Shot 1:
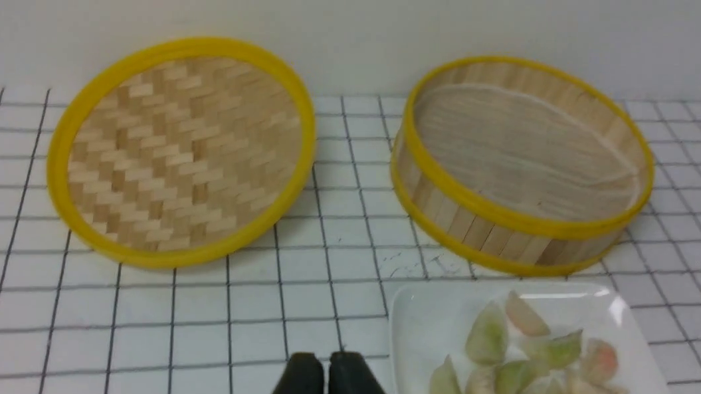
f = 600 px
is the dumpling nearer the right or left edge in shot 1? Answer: right
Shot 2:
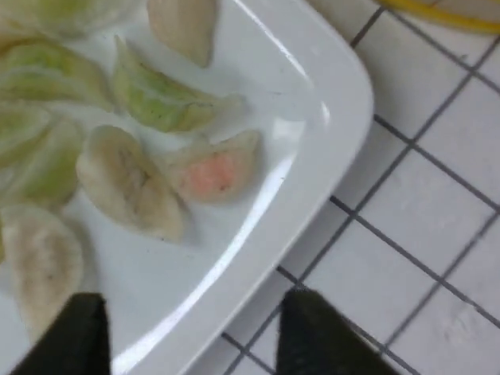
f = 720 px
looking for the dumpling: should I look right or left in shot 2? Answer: left
